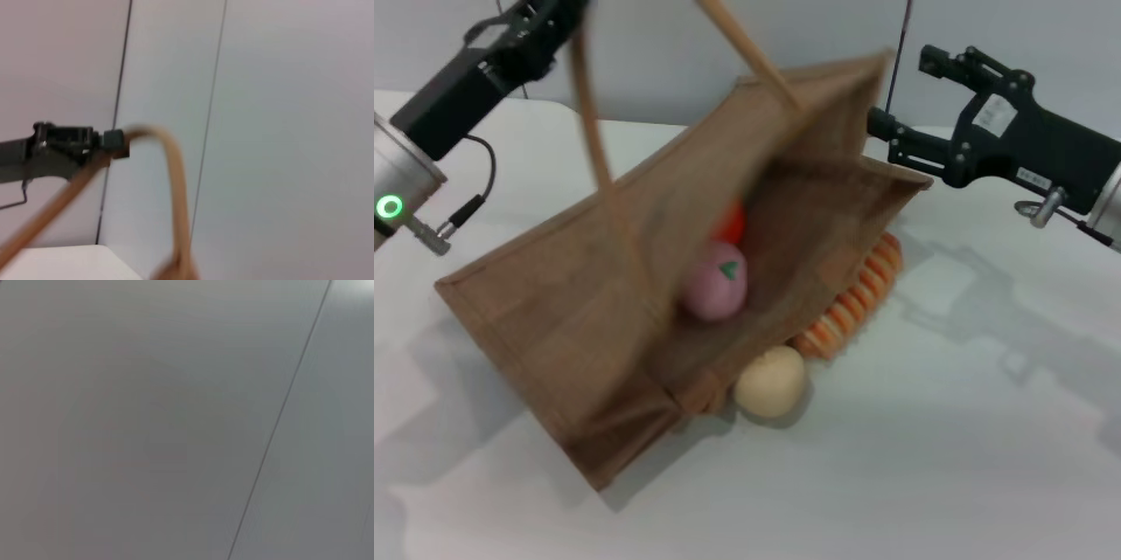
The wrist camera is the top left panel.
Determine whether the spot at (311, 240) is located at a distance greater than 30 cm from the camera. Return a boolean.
true

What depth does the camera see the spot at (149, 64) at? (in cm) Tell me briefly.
The spot at (149, 64) has a depth from the camera of 80.9 cm.

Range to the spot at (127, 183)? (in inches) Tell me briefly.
The distance between the lens and the spot at (127, 183) is 33.2 in.

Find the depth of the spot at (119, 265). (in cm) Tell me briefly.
From the lens, the spot at (119, 265) is about 80.0 cm away.

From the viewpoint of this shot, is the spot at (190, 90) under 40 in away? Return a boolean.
true

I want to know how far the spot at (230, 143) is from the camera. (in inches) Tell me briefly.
The depth of the spot at (230, 143) is 22.8 in.

